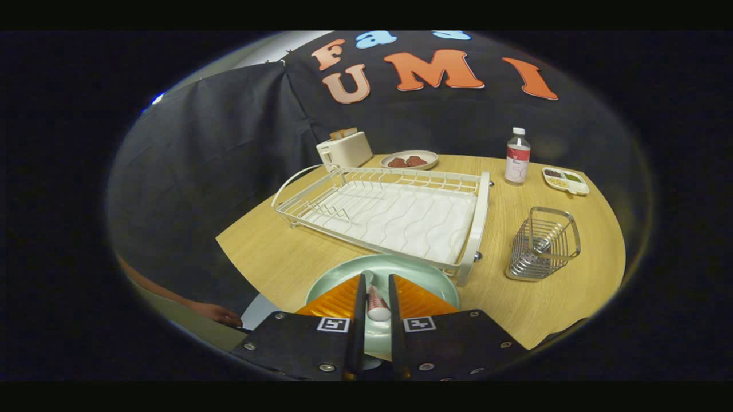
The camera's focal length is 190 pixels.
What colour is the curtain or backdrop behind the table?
Black
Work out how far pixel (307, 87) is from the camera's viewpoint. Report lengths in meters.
About 0.735 m
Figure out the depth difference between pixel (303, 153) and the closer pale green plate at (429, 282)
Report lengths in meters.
About 0.787 m
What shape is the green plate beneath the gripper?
Round
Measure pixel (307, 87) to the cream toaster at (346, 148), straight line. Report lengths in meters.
About 0.591 m
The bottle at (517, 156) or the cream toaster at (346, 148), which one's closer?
The bottle
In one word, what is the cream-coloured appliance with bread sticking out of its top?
Toaster
